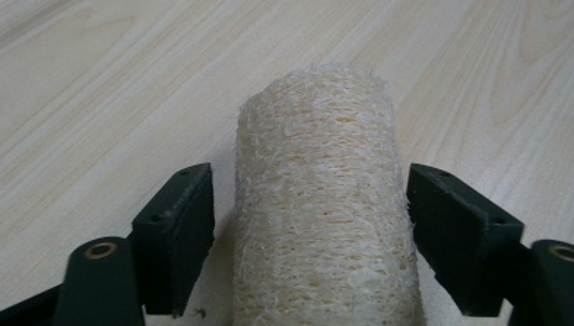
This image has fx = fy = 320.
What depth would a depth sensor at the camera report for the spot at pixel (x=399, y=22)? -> 0.162 meters.
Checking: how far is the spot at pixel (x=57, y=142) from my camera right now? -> 0.125 meters.
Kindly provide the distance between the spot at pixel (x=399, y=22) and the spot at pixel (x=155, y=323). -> 0.169 meters.
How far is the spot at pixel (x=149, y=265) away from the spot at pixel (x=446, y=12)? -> 0.181 meters.
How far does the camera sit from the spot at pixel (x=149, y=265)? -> 0.064 meters.
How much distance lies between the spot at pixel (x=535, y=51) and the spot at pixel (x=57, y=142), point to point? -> 0.222 meters.
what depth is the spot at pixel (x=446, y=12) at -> 0.166 meters.
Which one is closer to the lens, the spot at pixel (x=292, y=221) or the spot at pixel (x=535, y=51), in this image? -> The spot at pixel (x=292, y=221).
